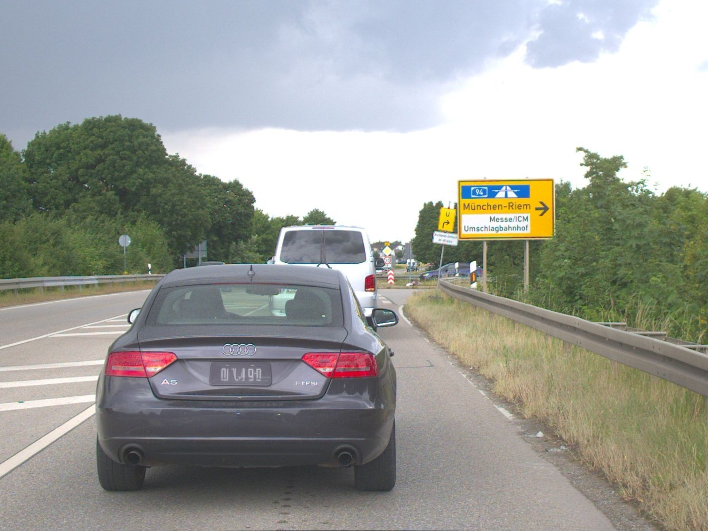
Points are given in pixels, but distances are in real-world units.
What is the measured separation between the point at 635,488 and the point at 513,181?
93.7 feet

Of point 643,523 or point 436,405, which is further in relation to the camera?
point 436,405

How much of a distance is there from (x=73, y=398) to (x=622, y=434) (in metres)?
6.47

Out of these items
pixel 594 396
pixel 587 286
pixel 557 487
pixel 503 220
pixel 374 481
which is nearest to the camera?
pixel 374 481

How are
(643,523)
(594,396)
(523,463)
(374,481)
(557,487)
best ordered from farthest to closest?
(594,396)
(523,463)
(557,487)
(374,481)
(643,523)

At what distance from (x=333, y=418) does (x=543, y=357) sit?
32.7ft

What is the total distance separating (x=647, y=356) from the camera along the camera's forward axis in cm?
1306

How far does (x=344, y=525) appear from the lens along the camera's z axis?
8.39 metres

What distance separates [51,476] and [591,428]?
163 inches

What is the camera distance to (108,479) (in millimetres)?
8860

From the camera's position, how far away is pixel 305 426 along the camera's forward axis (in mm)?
8224

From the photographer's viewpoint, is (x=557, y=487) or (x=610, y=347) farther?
(x=610, y=347)

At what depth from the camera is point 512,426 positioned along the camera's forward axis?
13066mm

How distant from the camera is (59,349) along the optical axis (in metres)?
22.3

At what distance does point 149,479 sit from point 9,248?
152 ft

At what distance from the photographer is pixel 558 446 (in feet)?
38.2

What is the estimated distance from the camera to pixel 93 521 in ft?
28.0

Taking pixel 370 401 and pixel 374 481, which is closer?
pixel 370 401

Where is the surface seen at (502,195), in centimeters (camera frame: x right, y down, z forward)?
(368, -172, 3756)

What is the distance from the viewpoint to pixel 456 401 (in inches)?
601

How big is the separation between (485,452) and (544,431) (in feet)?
4.51

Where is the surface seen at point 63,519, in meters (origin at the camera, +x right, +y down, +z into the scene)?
(-1.64, 1.43, 8.55)

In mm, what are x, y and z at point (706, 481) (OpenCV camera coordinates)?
(2012, 1227, 8698)
